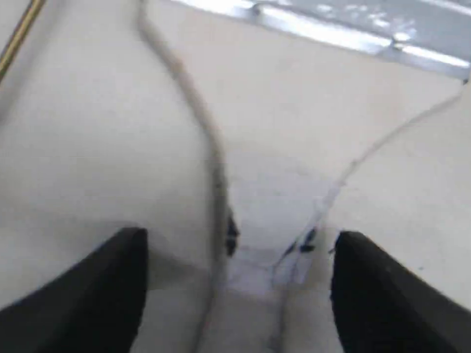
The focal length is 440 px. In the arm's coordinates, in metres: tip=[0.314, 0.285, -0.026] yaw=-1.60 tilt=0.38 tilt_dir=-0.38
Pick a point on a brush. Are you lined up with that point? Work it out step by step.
Brush: pixel (273, 205)
Spot straight below the gripper: (239, 258)
Error right in the image ≈ 0.010 m
Error up in the image ≈ 0.015 m
Image right, in the arm's axes = (cos(yaw), sin(yaw)) = (cos(-1.60), sin(-1.60)) = (-0.029, -1.000)
Image up, in the arm's axes = (-sin(yaw), cos(yaw)) = (1.000, -0.029)
Move = error right × image right + error up × image up = 0.010 × (-0.029, -1.000) + 0.015 × (1.000, -0.029) = (0.015, -0.010) m
New position = tip + move = (0.314, 0.285) + (0.015, -0.010) = (0.329, 0.275) m
Distance to move = √(0.015² + (-0.010)²) = 0.018 m
Lined up (within 0.02 m)? 0.018 < 0.02, so yes
